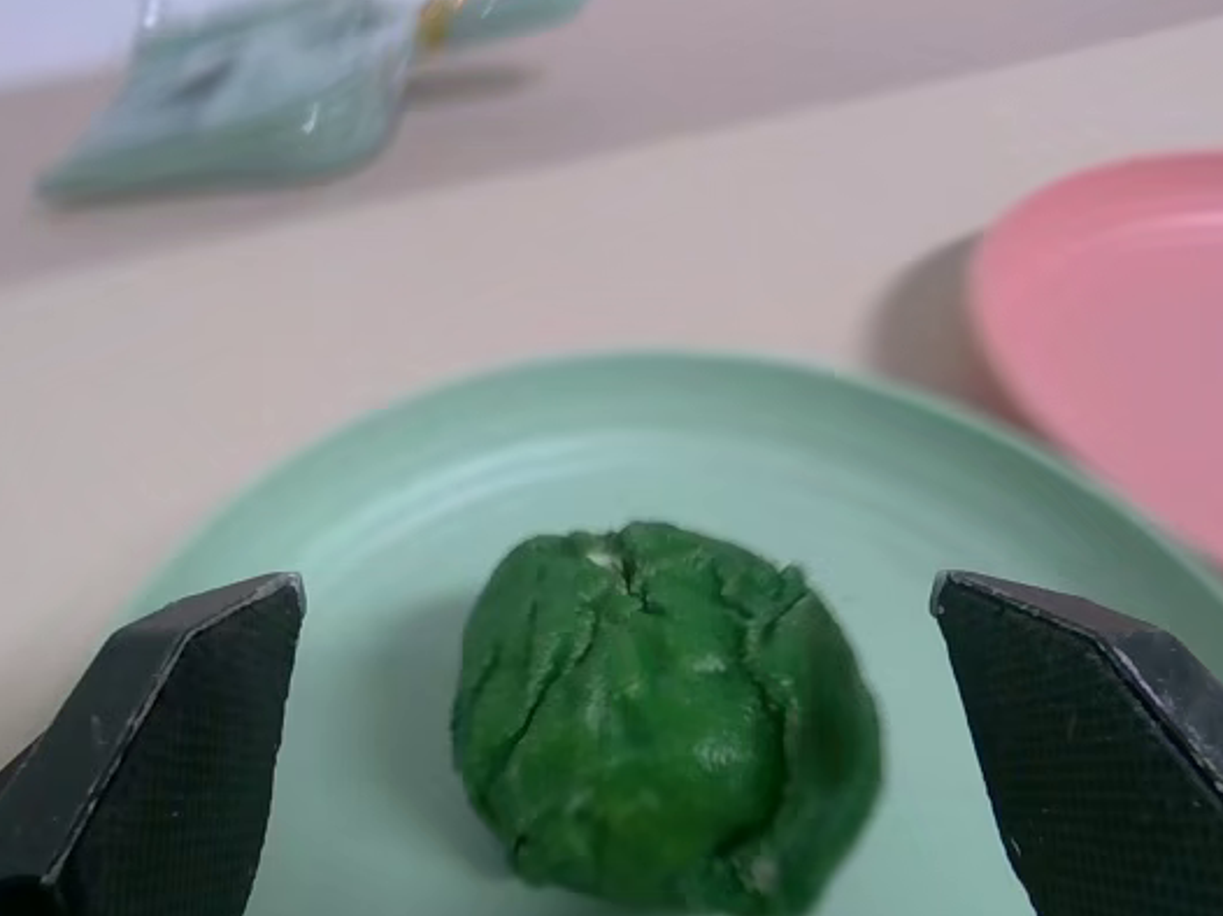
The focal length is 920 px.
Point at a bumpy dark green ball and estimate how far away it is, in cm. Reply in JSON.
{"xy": [663, 719], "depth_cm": 11.3}
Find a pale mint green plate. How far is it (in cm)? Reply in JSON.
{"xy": [375, 496], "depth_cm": 19.4}
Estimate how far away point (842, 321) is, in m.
0.25
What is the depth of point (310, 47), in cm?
37.6
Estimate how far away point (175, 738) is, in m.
0.07
